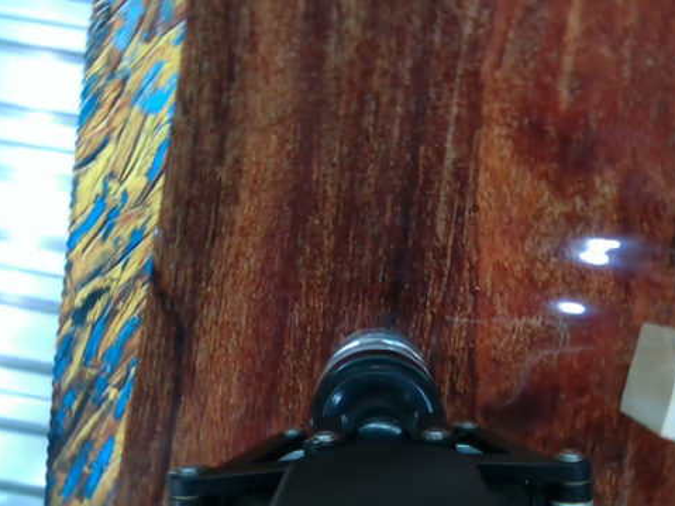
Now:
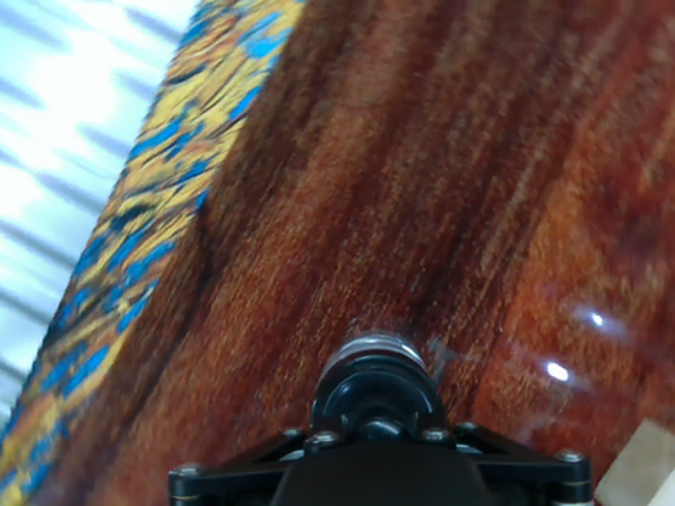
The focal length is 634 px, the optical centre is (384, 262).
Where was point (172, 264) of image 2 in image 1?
[144, 337]
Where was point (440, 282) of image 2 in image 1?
[405, 264]
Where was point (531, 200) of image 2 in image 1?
[464, 156]
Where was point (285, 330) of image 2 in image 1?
[274, 361]
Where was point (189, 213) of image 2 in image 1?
[143, 283]
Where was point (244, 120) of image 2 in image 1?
[163, 177]
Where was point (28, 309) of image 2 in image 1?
[26, 427]
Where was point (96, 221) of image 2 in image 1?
[58, 322]
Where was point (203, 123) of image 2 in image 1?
[126, 192]
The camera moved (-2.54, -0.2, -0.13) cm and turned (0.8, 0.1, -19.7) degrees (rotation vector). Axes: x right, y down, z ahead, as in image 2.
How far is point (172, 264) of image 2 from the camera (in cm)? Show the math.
Same point in image 1: (144, 337)
Lens distortion: small
Corrected for the turn = (144, 337) rotated by (-0.8, -0.1, 19.7) degrees = (130, 260)
Shift in x = 130 - 172 = -42 px
Pixels from centre = 130 - 384 = -254 px
Depth = (focal length · move right - pixels from centre · move ahead) / shift = (634 · (-2.54) - (-254) · (-0.13)) / (-42) = (-1610.36 - 33.02) / (-42) = -1643.38 / (-42) = 39.1 cm
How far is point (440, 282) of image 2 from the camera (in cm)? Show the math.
Same point in image 1: (405, 264)
Lens distortion: small
Corrected for the turn = (405, 264) rotated by (-0.8, -0.1, 19.7) degrees = (401, 279)
Shift in x = 401 - 440 = -39 px
Pixels from centre = 401 - 384 = 17 px
Depth = (focal length · move right - pixels from centre · move ahead) / shift = (634 · (-2.54) - 17 · (-0.13)) / (-39) = (-1610.36 - (-2.21)) / (-39) = -1608.15 / (-39) = 41.2 cm
